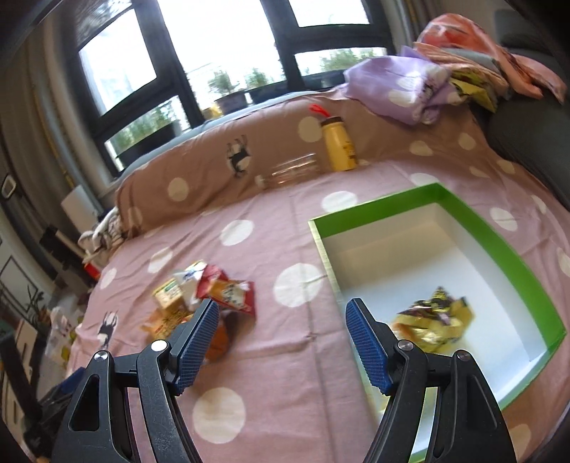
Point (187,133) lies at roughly six hundred four millimetres from the camera.
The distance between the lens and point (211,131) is five hundred thirty-six millimetres.
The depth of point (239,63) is nine hundred three millimetres.
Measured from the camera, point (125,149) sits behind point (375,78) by six hundred thirteen millimetres.
